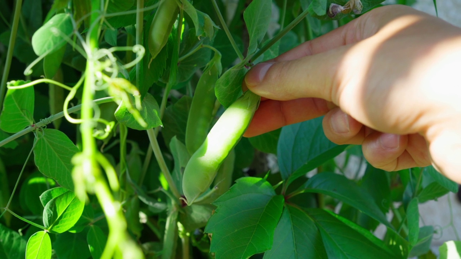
[INFO] real distance the point at (299, 153) to the green pea pod at (217, 146): 12.2 cm
[INFO] the green pea pod at (217, 146) depth (from camera): 29.7 cm
[INFO] the point at (318, 45) / the point at (370, 100) distance: 10.4 cm
[INFO] nearer to lens (the point at (318, 45) / the point at (256, 82)): The point at (256, 82)
[INFO] camera depth of the point at (370, 100): 26.6 cm
[INFO] the point at (299, 153) depth from viewpoint: 40.2 cm
